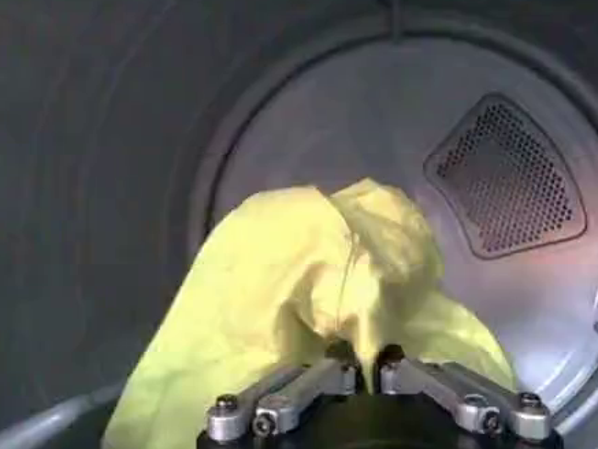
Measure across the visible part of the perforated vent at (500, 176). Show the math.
True span ≈ 21.6 cm
Endpoints: (465, 119), (542, 244)
Span in the image = √((542 − 465)² + (244 − 119)²) = 147 px
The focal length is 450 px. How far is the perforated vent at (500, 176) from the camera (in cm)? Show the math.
Depth = focal length × true span ÷ span in the image = 450 × 21.6 ÷ 147 = 66.1 cm
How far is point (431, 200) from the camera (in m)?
0.70
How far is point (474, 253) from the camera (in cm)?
67.9
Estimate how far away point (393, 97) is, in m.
0.70
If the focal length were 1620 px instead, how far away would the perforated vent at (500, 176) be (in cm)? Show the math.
Depth = focal length × true span ÷ span in the image = 1620 × 21.6 ÷ 147 = 238.0 cm
